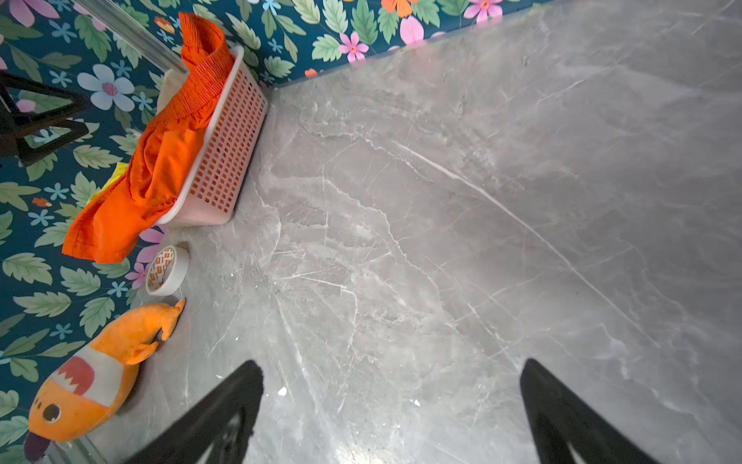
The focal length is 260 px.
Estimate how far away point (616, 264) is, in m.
0.223
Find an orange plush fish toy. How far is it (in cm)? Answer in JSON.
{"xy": [83, 392], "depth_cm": 38.4}
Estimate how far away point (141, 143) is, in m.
0.403
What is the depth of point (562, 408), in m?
0.071
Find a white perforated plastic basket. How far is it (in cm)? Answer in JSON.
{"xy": [205, 205], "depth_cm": 43.4}
